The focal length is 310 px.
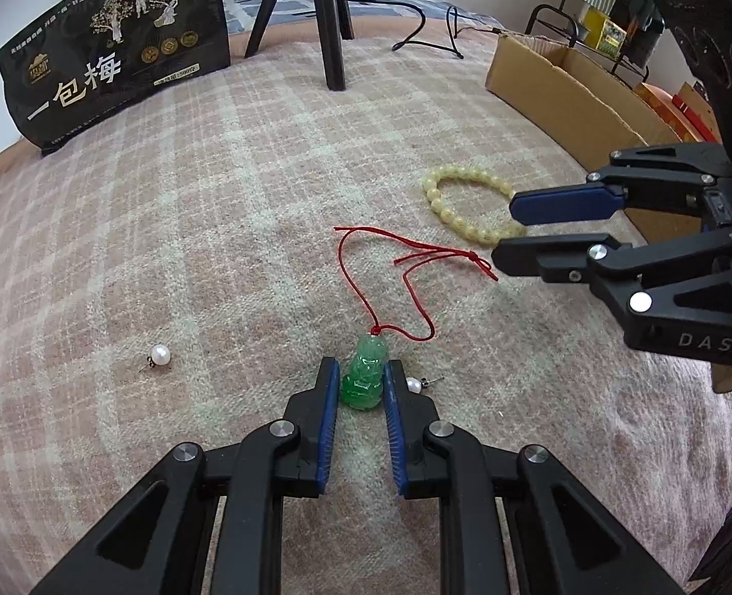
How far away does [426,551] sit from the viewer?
0.090 m

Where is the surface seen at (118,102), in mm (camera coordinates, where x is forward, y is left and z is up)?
(179, 228, 178)

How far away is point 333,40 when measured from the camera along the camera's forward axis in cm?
19.1

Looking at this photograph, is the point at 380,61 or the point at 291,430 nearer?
the point at 291,430

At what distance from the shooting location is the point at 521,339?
0.426 ft

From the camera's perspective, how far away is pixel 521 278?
0.143 meters

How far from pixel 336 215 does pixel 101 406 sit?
0.145m

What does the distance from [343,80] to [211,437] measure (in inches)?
10.12

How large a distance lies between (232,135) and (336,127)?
0.069m

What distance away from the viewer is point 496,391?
119 millimetres

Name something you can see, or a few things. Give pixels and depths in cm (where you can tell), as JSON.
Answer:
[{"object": "red cord", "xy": [398, 273]}, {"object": "pearl earring", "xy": [414, 384]}, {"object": "green jade pendant", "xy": [366, 380], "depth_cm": 11.3}]

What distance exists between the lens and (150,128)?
174 mm

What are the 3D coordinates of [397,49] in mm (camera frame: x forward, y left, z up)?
(256, -35, 261)

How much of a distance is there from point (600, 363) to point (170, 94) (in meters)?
0.374

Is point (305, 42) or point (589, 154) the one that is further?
point (305, 42)

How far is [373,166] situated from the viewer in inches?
6.56

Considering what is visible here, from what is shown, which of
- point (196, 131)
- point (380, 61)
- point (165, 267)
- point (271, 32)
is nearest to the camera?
point (165, 267)

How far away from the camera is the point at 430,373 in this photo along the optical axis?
121 millimetres
